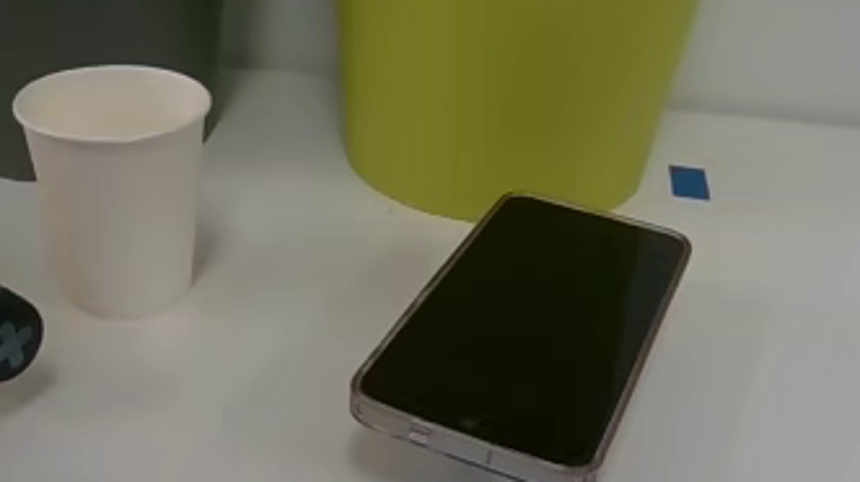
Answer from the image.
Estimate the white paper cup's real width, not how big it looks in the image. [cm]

6.0

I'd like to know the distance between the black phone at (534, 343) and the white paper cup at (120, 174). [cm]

15.6

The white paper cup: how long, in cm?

9.8

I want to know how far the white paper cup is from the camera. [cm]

36.1

